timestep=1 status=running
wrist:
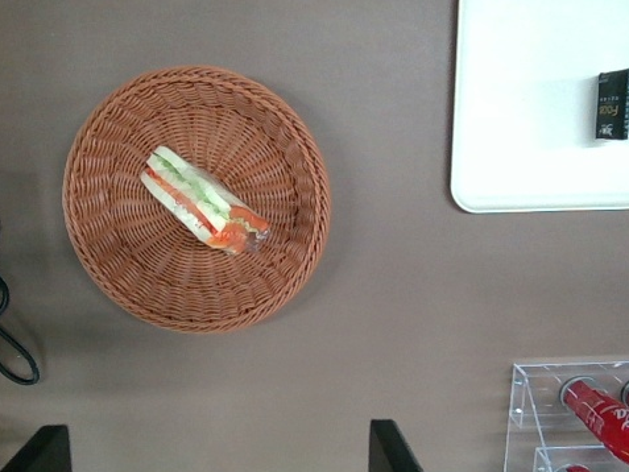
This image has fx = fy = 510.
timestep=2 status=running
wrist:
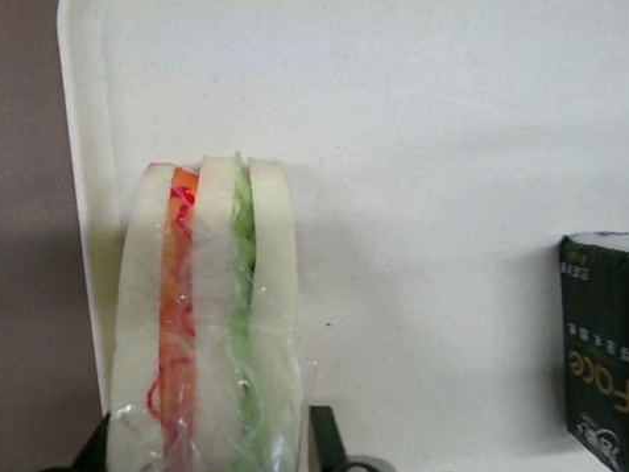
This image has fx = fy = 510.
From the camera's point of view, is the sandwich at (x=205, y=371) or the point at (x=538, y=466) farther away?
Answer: The point at (x=538, y=466)
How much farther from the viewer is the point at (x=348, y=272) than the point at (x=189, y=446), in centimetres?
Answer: 7.9 cm
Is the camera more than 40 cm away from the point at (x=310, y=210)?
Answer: Nope
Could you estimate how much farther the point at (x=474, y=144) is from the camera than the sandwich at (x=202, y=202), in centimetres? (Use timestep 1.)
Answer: 10.2 cm
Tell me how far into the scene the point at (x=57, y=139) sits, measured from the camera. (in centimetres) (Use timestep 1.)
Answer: 58.9 cm
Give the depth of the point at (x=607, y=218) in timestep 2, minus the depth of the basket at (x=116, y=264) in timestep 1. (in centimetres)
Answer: -40.1 cm
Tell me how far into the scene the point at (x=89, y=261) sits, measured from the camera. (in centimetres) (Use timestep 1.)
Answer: 56.3 cm
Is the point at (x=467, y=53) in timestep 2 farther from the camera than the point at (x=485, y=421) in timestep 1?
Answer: Nope
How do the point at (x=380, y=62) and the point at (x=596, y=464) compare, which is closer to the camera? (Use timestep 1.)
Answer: The point at (x=380, y=62)
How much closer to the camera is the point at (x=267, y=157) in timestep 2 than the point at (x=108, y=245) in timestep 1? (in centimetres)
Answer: 40.8 cm
